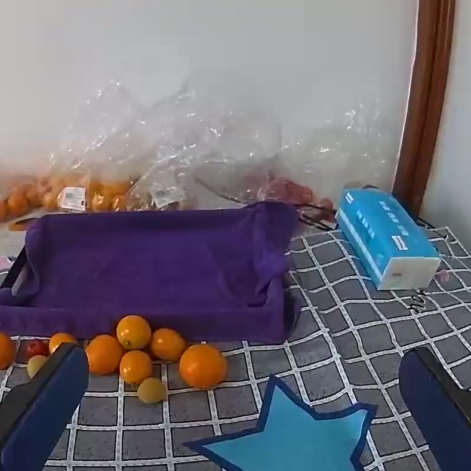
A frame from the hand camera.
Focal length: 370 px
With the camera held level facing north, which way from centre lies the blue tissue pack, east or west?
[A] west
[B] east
B
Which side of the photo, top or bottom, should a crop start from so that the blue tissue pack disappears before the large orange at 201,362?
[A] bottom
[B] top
B
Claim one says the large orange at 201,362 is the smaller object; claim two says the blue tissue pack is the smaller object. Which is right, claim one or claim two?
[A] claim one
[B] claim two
A
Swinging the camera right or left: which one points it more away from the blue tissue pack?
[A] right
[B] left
B
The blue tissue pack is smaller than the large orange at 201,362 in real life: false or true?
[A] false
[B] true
A
